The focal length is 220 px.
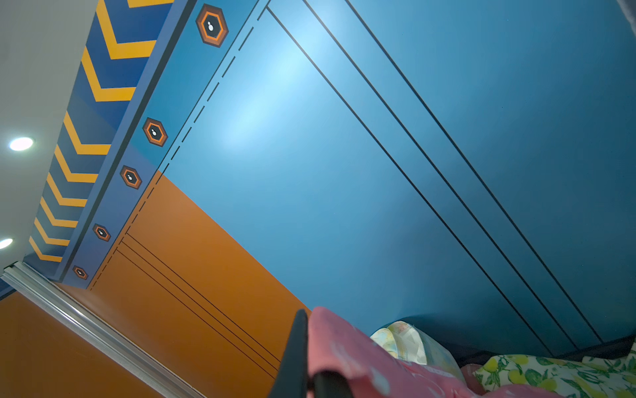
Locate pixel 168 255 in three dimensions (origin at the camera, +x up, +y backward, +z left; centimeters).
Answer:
(-13.5, -52.0, 33.3)

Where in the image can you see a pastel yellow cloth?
[399, 340]

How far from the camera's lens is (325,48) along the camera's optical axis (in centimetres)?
30.1

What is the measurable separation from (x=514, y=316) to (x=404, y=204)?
297 mm

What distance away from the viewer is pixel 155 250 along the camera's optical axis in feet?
1.715

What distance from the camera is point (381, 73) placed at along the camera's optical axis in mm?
300

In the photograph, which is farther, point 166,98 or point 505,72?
point 166,98

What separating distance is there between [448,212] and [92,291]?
3.055 ft

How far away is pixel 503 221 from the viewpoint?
0.346 m

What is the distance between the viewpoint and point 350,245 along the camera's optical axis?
0.415m

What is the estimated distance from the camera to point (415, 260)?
402mm

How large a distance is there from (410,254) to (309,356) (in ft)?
1.229

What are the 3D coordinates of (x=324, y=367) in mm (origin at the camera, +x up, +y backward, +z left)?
(-47, -64, -4)

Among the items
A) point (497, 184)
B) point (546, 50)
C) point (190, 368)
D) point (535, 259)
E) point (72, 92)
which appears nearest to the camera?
point (546, 50)

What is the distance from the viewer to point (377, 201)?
372 mm

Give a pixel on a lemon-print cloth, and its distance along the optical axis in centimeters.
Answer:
(550, 375), 31.3 centimeters

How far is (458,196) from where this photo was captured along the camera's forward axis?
346 mm

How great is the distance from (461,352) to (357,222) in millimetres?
356

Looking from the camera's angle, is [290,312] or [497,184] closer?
[497,184]
